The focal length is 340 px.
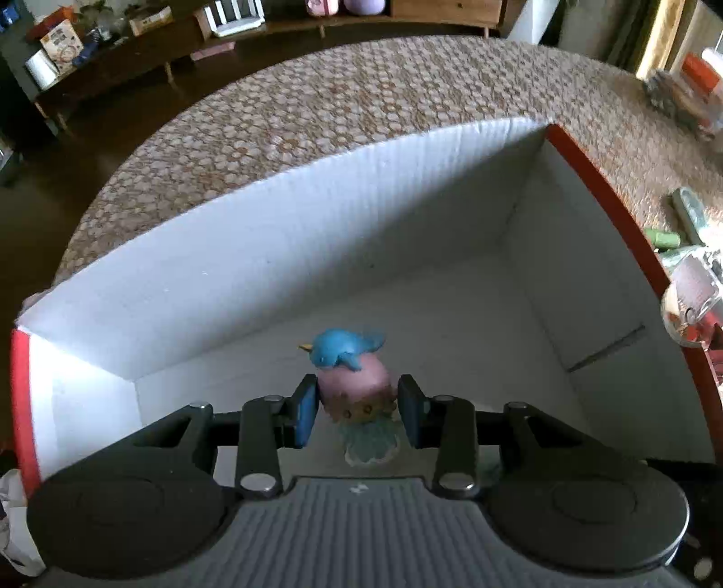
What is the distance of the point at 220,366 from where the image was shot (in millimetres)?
195

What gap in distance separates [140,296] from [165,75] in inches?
75.63

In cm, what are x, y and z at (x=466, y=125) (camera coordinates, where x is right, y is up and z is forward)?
(4.4, 7.0, 11.8)

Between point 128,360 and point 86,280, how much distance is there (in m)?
0.078

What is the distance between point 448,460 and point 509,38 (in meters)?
1.844

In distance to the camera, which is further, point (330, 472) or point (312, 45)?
point (312, 45)

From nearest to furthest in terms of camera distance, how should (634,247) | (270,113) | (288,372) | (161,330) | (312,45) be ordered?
(634,247) → (161,330) → (288,372) → (270,113) → (312,45)

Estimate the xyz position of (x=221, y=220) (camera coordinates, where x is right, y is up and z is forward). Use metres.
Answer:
(-0.051, 0.031, 0.118)

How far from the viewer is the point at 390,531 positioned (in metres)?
0.047

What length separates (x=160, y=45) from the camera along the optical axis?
1032 mm

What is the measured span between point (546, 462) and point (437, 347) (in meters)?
0.134

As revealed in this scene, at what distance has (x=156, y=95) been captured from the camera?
122.2 cm

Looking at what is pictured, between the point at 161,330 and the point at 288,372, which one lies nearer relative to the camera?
the point at 161,330

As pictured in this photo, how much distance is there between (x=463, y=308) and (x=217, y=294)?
142 mm

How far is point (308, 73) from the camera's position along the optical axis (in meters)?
0.327

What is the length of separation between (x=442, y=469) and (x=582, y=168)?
135 mm

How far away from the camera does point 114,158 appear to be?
107.0 cm

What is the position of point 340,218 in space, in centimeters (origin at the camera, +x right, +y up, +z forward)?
(-0.7, 3.5, 14.3)

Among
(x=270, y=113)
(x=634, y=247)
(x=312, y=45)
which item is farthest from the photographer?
(x=312, y=45)

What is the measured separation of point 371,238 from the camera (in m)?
0.162

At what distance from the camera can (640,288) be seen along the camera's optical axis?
104mm

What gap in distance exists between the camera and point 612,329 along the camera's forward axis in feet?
0.428

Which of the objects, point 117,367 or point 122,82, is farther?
point 122,82
